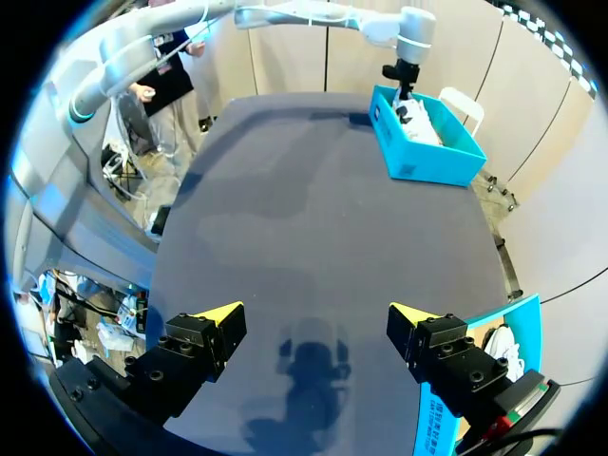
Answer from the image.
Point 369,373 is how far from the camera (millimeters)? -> The depth is 311 millimeters.
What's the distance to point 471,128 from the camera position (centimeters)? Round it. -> Estimated at 139 centimeters.
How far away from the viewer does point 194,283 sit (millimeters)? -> Somewhere near 384 millimeters.
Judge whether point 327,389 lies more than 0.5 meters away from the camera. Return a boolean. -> False
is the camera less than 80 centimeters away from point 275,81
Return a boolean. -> False
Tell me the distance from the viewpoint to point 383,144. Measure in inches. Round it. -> It's roughly 22 inches from the lens.
